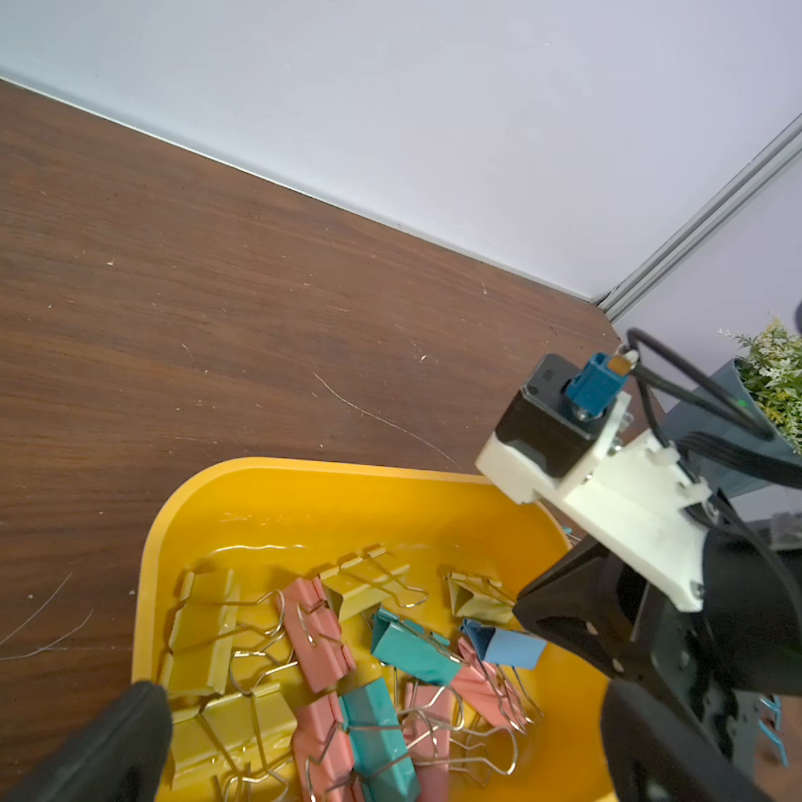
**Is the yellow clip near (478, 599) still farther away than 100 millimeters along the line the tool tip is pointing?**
yes

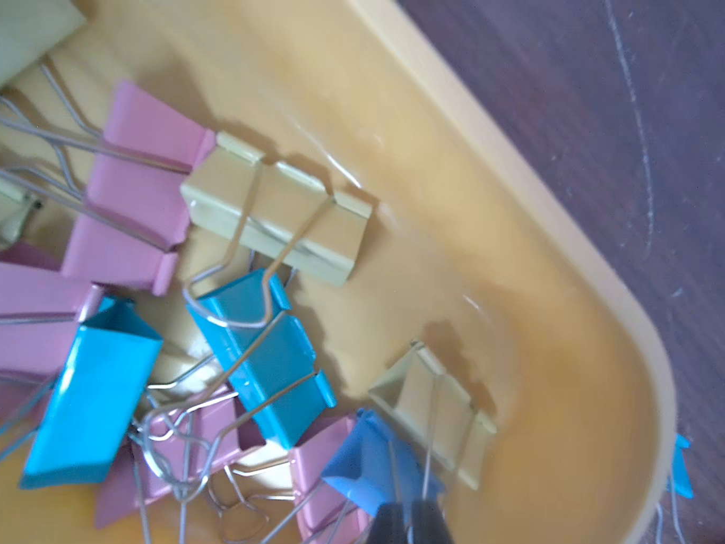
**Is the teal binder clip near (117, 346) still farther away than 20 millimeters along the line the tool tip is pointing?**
yes

